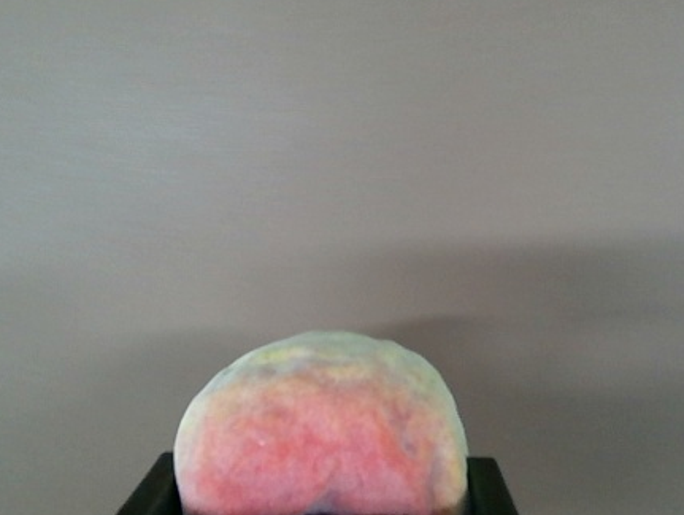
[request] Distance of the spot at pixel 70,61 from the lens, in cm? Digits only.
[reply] 23.6
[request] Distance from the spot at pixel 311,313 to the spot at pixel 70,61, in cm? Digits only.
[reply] 13.2
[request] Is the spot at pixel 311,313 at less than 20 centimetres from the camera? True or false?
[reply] False.
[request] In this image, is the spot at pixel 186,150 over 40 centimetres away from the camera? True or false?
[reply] False.
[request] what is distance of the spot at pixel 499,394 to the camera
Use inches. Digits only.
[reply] 9.1
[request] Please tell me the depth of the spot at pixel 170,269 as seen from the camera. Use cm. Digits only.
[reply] 23.8
